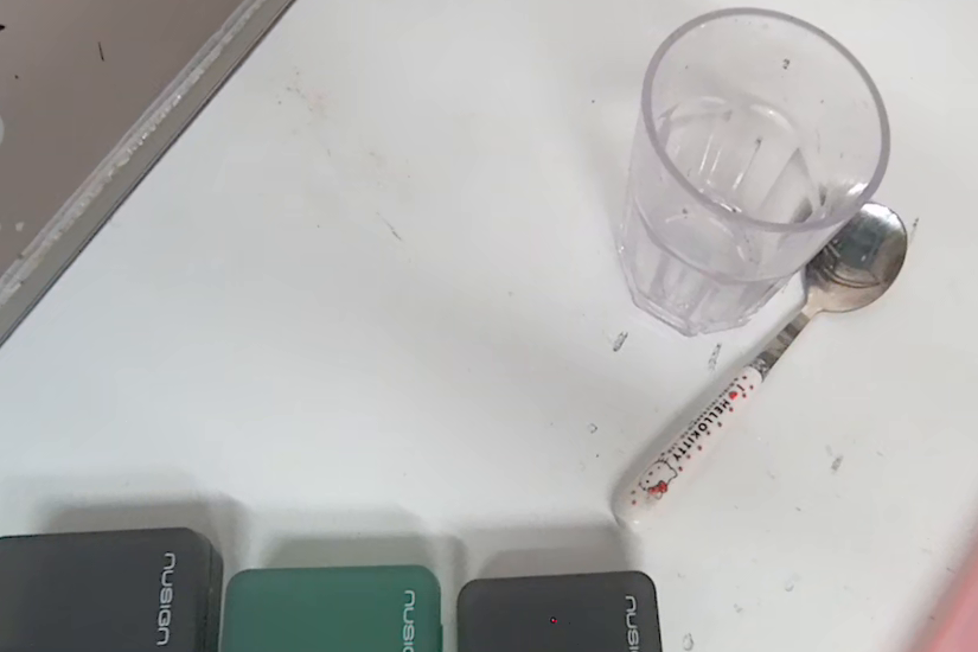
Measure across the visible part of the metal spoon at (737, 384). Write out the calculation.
True size ≈ 16.3 cm
Endpoints: (615, 507), (900, 222)
Size in pixels = √((900 − 615)² + (507 − 222)²) = 403 px
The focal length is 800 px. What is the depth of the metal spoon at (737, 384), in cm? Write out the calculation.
Distance from the camera = focal length × true size / size in pixels = 800 × 16.3 / 403 = 32.4 cm
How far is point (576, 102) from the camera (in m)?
0.367
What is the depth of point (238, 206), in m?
0.331
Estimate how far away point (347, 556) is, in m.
0.291
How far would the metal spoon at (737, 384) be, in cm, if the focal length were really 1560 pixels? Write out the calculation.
Distance from the camera = focal length × true size / size in pixels = 1560 × 16.3 / 403 = 63.1 cm
